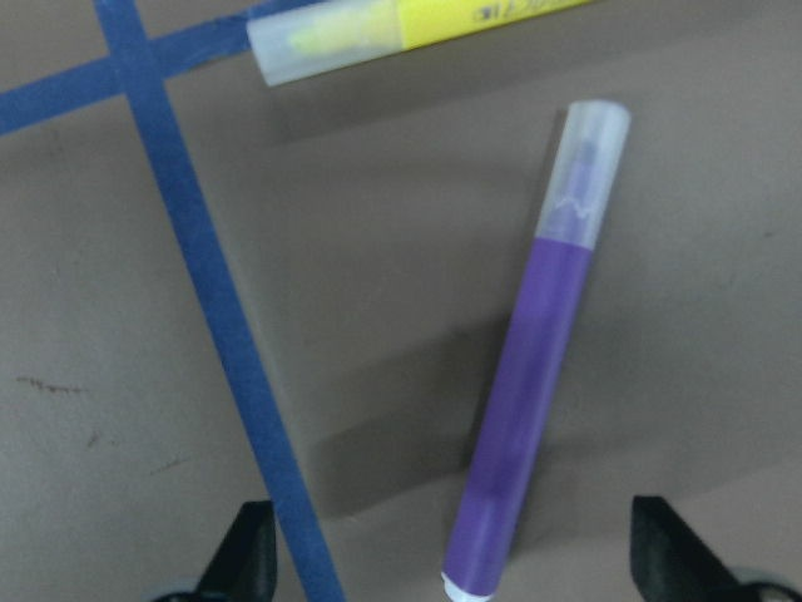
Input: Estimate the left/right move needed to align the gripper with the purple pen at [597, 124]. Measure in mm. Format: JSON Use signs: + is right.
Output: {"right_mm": 37}
